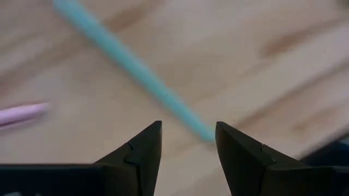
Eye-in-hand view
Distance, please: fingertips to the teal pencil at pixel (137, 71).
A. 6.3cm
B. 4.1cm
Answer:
A.
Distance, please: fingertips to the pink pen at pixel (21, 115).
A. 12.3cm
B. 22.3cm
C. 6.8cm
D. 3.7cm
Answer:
A.
